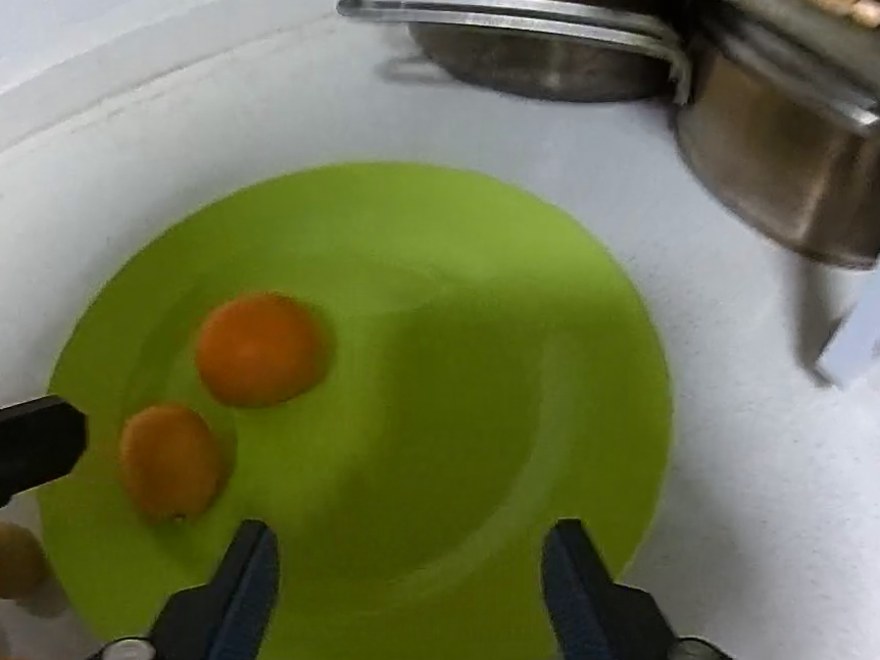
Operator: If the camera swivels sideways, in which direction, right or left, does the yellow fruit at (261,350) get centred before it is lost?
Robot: Left.
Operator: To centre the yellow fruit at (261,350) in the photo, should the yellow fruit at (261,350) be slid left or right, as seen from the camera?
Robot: Right.
